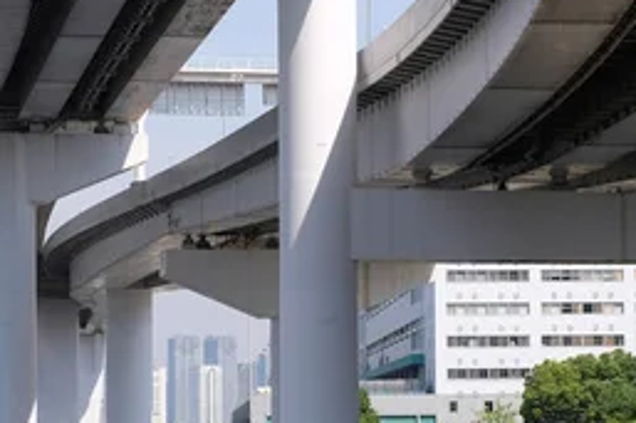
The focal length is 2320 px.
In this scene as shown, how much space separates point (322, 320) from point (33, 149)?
84.9 feet

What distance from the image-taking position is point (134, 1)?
5382 centimetres

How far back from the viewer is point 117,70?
63251mm

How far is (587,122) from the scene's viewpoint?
156 feet

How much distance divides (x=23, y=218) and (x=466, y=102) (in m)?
28.7

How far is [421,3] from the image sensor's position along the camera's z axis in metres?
45.1

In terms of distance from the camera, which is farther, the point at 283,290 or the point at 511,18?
the point at 283,290

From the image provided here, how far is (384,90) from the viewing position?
52.7 meters

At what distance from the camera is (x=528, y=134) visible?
51594 mm

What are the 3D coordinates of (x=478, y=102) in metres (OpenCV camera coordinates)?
(3.00, -2.03, 43.44)

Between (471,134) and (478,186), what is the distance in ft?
46.3

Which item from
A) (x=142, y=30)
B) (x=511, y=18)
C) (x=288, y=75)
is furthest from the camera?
(x=142, y=30)

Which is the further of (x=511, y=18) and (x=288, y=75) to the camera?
(x=288, y=75)

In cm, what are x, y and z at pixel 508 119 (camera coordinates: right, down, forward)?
(373, -179, 4565)

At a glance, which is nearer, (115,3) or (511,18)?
(511,18)

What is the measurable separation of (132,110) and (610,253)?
70.7 ft

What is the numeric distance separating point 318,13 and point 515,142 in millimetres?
7858

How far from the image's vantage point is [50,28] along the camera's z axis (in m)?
57.2

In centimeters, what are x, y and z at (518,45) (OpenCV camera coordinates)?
(320, -265, 3730)

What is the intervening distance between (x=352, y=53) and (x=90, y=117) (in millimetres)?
24481

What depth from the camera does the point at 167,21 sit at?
2206 inches

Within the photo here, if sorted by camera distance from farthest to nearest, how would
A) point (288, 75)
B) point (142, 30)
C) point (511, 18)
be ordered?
1. point (142, 30)
2. point (288, 75)
3. point (511, 18)

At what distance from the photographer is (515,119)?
150ft
